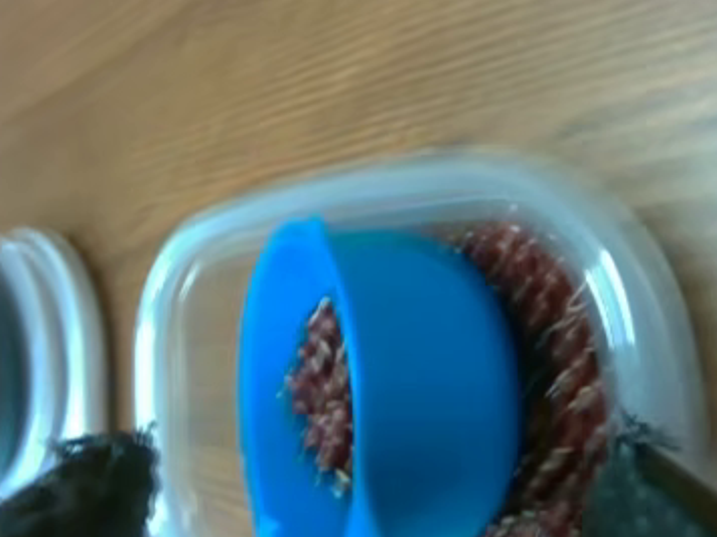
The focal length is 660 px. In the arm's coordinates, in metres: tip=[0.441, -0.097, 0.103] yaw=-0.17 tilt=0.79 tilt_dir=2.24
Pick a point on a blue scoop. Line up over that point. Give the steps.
Blue scoop: pixel (421, 322)
Spot straight below the gripper: (555, 398)
Offset right in the picture ≈ -0.017 m
Offset up in the picture ≈ 0.018 m
Picture right, in the arm's axes = (cos(yaw), sin(yaw)) = (cos(-0.17), sin(-0.17)) = (0.986, -0.169)
Picture up, in the arm's axes = (-sin(yaw), cos(yaw)) = (0.169, 0.986)
Move = offset right × picture right + offset up × picture up = -0.017 × (0.986, -0.169) + 0.018 × (0.169, 0.986) = (-0.014, 0.021) m
Target = tip + move = (0.441, -0.097) + (-0.014, 0.021) = (0.427, -0.076) m
Length of the move = √((-0.014)² + 0.021²) = 0.025 m
Lined up to begin with (within 0.02 m)? 0.025 ≥ 0.02, so no
